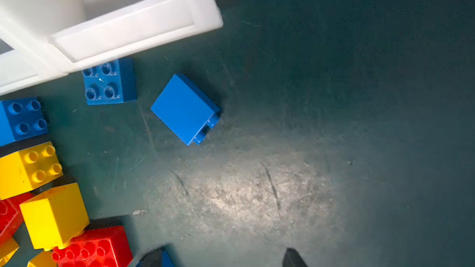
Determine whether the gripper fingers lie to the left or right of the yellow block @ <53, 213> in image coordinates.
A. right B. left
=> A.
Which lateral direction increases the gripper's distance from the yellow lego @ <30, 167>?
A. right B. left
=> A.
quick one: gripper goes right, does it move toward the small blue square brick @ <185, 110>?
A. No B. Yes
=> A.
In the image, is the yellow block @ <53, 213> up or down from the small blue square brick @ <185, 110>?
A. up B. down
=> B.
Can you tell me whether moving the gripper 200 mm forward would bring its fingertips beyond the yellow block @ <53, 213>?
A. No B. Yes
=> B.
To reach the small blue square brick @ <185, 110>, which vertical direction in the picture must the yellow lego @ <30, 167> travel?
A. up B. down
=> A.
